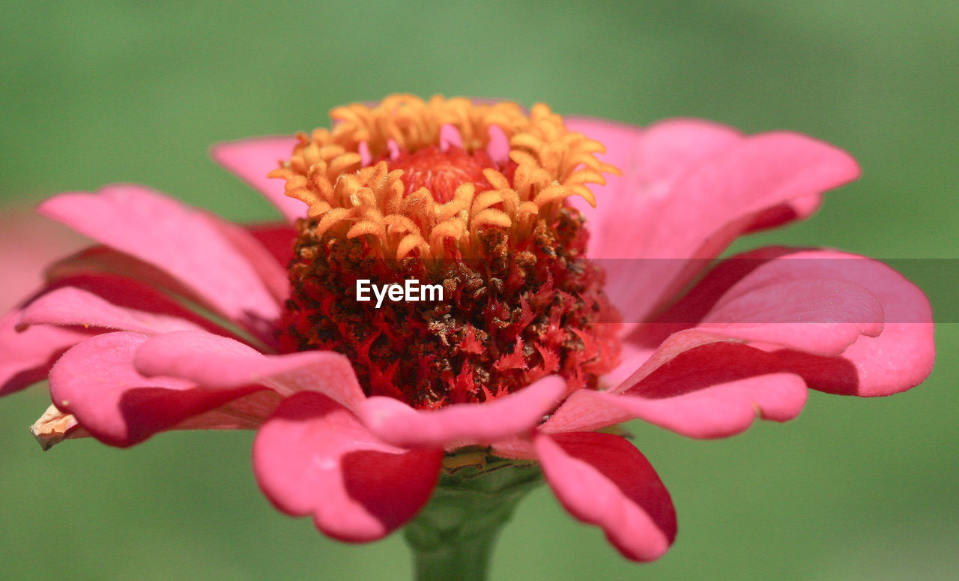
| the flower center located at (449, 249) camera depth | 8.0 centimetres |
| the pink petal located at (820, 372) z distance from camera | 7.7 centimetres |
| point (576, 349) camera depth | 8.4 centimetres |
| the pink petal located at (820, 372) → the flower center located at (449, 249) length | 2.4 centimetres |
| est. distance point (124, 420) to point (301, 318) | 1.8 centimetres |
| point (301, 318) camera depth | 8.6 centimetres |
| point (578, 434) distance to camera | 7.6 centimetres |
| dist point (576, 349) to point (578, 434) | 1.0 centimetres |
